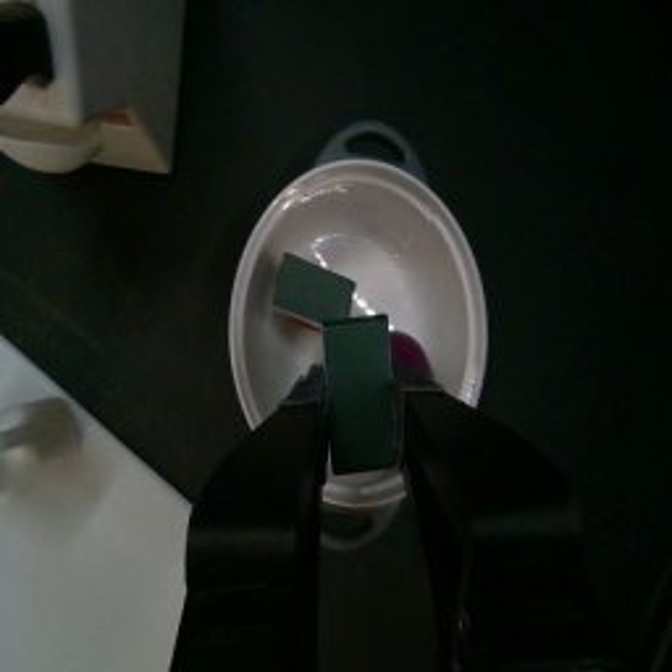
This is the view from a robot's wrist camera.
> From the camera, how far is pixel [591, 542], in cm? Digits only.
23.9
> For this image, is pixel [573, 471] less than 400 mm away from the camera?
yes
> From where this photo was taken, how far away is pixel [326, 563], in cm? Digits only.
22.4
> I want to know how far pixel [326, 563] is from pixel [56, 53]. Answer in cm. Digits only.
20.2
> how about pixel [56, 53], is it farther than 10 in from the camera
no
